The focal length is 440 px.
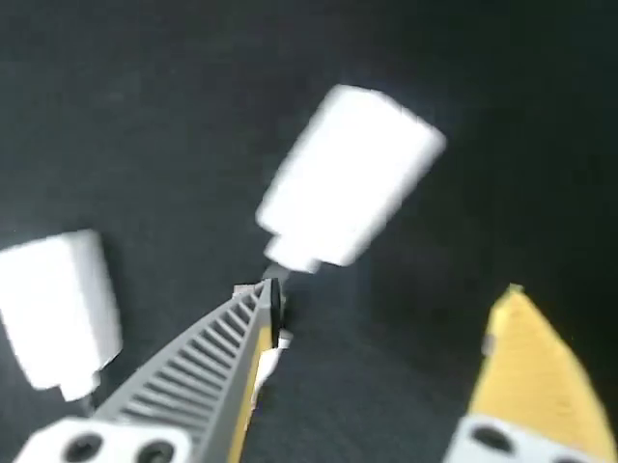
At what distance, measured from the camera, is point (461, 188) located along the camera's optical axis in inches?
5.89

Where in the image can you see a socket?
[348,174]

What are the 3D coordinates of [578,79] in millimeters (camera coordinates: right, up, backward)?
(90, 47, -141)

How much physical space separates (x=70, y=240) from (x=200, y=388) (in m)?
0.097

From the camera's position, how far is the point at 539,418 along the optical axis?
8.0 centimetres

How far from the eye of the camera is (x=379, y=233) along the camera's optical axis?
6.11 inches

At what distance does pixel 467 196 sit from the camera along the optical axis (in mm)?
150

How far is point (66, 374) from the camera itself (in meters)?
0.161

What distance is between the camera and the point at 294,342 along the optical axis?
0.164 metres

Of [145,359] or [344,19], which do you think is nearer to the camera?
[344,19]

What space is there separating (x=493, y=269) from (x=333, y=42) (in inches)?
3.73

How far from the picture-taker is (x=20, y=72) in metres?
0.167

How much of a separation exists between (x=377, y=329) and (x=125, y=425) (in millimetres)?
103

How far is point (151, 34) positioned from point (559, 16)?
13.7 centimetres

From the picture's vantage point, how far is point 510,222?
0.487 ft

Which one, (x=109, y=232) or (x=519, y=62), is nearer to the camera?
(x=519, y=62)

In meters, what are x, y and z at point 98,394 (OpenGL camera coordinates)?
(-0.081, -0.068, -0.179)
